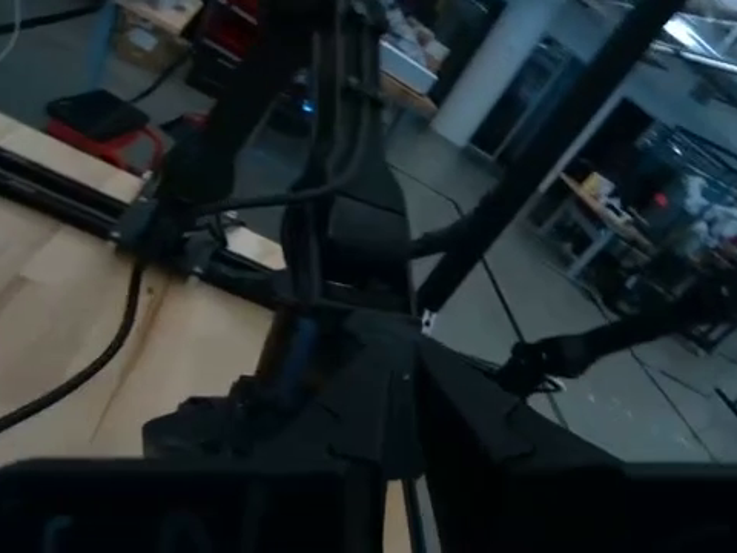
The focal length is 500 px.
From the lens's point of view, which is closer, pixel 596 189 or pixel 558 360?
pixel 558 360

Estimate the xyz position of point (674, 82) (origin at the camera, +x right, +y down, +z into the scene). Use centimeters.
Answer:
(301.9, -191.5, 490.0)

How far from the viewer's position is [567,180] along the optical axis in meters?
5.14

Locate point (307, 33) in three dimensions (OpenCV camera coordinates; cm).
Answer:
(-5.3, -21.1, 43.1)

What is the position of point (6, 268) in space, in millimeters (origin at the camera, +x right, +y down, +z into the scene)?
(-380, -9, 514)

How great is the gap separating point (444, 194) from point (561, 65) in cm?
204.9

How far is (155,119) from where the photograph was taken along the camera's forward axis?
2.96 metres

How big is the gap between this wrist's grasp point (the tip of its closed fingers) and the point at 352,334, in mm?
166

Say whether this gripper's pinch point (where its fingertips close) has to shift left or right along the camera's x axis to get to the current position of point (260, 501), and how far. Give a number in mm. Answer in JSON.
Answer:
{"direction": "left", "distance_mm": 17}

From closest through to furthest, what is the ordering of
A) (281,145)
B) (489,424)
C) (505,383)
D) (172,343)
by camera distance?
(489,424), (172,343), (505,383), (281,145)

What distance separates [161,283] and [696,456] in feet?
12.78

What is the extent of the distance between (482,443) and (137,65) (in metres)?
4.00

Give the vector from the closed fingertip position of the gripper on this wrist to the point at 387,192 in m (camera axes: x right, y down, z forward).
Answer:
(0.003, -0.074, 0.214)

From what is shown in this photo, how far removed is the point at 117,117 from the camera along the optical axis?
80.54 inches

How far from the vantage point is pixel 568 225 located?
5.36 meters

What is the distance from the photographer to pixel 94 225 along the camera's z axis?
626 millimetres

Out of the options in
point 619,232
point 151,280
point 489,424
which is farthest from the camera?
point 619,232

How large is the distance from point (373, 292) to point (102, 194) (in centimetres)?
53.4

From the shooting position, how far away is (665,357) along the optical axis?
4681 mm

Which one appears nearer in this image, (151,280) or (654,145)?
(151,280)

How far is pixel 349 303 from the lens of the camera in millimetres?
280

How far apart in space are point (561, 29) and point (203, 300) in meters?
5.61

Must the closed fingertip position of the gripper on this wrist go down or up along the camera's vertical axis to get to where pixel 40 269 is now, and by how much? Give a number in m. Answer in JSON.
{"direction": "up", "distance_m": 0.028}

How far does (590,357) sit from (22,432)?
717 millimetres

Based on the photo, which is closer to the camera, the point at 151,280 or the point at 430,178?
the point at 151,280

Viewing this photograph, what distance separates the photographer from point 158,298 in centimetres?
60.5

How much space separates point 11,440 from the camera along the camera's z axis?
0.39 meters
